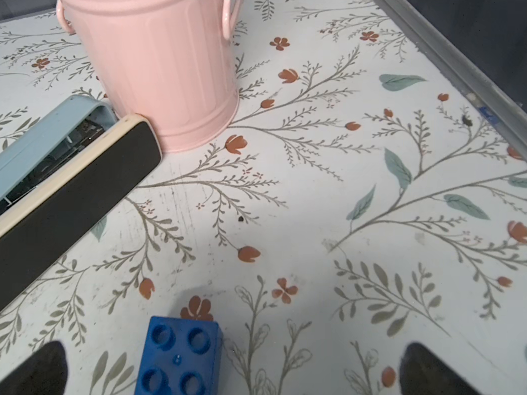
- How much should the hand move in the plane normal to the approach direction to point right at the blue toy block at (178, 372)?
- left: 1.0 in; down: 1.7 in
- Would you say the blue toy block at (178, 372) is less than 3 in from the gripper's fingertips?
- yes
